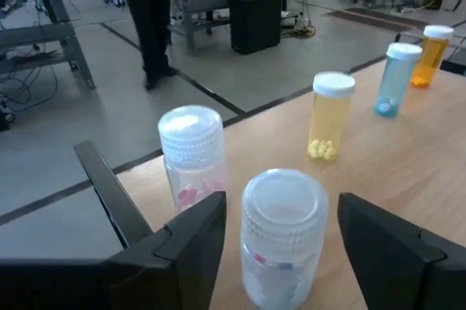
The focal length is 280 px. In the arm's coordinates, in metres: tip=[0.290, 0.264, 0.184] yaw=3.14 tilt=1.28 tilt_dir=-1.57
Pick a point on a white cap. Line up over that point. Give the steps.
White cap: pixel (334, 83)
Spot straight below the gripper: (288, 205)
Gap right in the image ≈ 0.036 m
Gap up in the image ≈ 0.095 m
Image right, in the arm's axes = (cos(yaw), sin(yaw)) = (cos(3.14), sin(3.14)) = (-1.000, 0.002)
Image up, in the arm's axes = (-sin(yaw), cos(yaw)) = (-0.002, -1.000)
Move = gap right × image right + gap up × image up = 0.036 × (-1.000, 0.002) + 0.095 × (-0.002, -1.000) = (-0.036, -0.095) m
Target = tip + move = (0.290, 0.264) + (-0.036, -0.095) = (0.254, 0.169) m
Length of the move = √((-0.036)² + (-0.095)²) = 0.102 m
Lined up before the move (within 0.02 m)? 0.102 ≥ 0.02, so no
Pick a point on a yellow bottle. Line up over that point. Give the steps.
Yellow bottle: pixel (437, 34)
Spot straight below the gripper: (288, 205)
Gap right in the image ≈ 0.169 m
Gap up in the image ≈ 0.226 m
Image right, in the arm's axes = (cos(yaw), sin(yaw)) = (cos(3.14), sin(3.14)) = (-1.000, 0.002)
Image up, in the arm's axes = (-sin(yaw), cos(yaw)) = (-0.002, -1.000)
Move = gap right × image right + gap up × image up = 0.169 × (-1.000, 0.002) + 0.226 × (-0.002, -1.000) = (-0.169, -0.226) m
Target = tip + move = (0.290, 0.264) + (-0.169, -0.226) = (0.121, 0.038) m
Length of the move = √((-0.169)² + (-0.226)²) = 0.282 m
Lined up before the move (within 0.02 m)? 0.282 ≥ 0.02, so no
